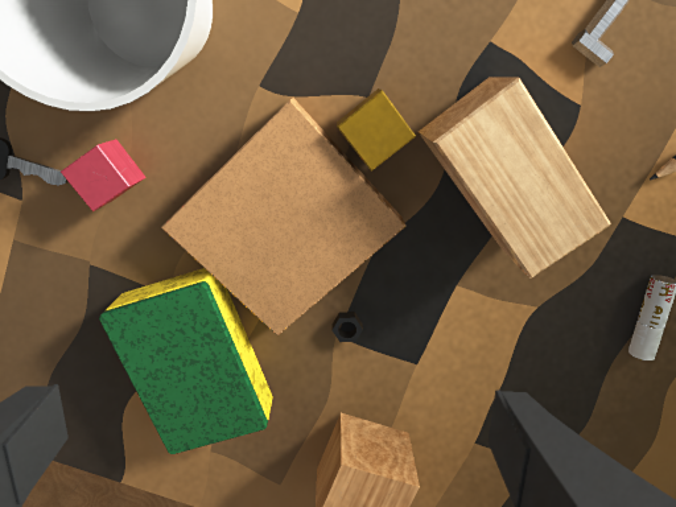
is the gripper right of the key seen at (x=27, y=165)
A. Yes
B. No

A

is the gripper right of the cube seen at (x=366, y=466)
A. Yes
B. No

B

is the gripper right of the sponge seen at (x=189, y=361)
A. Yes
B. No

A

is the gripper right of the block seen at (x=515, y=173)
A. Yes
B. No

B

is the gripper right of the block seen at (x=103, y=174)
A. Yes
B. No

A

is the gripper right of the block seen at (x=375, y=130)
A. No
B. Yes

A

